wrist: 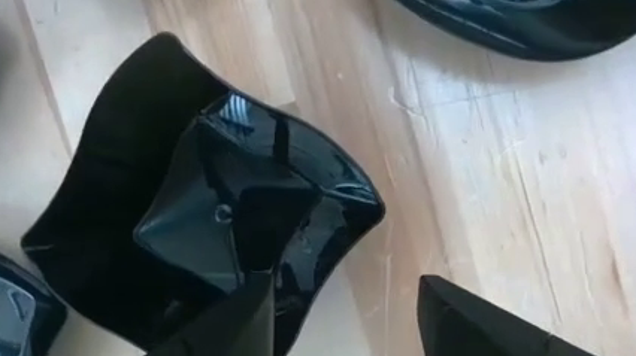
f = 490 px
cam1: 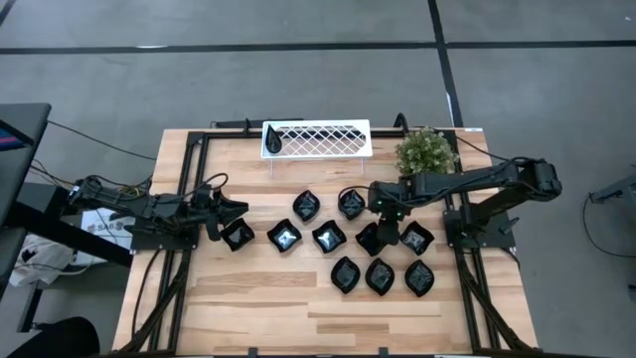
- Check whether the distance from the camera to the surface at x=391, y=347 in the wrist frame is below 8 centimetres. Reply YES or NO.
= NO.
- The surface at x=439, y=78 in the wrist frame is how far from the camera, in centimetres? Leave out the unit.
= 17.0
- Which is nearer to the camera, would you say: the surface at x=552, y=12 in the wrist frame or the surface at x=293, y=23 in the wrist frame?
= surface at x=552, y=12 in the wrist frame
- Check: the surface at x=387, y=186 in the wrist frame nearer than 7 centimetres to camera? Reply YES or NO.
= NO.
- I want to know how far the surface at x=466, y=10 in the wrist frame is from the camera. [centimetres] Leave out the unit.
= 14.2
